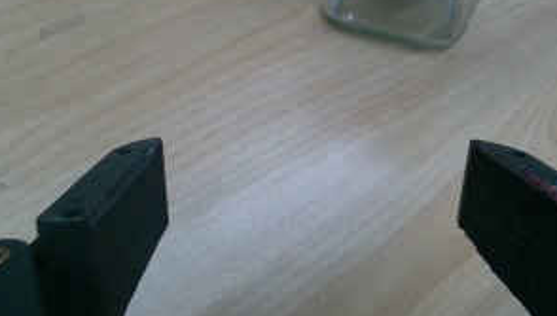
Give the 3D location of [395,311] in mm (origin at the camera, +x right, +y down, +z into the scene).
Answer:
(35, 46, 126)

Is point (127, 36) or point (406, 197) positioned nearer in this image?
point (406, 197)

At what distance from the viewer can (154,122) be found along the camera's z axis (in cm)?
16.5

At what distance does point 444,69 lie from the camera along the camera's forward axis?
7.49 inches

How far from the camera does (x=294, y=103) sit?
0.174 meters

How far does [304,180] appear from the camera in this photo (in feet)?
0.498

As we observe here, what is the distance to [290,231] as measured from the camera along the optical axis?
14.0 cm

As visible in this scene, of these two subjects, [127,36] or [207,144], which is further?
[127,36]

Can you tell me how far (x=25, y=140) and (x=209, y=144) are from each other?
0.071 m

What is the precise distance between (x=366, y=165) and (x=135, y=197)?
9.8cm

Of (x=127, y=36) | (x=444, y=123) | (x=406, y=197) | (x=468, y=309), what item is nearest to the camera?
(x=468, y=309)

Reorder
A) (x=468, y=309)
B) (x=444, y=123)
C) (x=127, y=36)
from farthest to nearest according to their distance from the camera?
(x=127, y=36) > (x=444, y=123) > (x=468, y=309)

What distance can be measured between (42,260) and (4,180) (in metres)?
0.103

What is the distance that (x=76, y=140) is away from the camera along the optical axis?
0.519 ft

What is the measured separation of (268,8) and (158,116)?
8.8 cm

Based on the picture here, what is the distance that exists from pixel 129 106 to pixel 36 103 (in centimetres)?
3.9

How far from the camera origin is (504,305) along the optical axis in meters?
0.128

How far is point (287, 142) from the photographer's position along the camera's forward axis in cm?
16.2

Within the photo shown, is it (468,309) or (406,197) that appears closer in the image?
(468,309)

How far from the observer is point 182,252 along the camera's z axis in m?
0.134

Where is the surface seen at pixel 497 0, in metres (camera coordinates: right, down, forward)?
(0.122, -0.088, 0.226)

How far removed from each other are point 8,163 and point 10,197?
16 mm

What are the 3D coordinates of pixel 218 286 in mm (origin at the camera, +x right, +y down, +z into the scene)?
(-18, 40, 128)
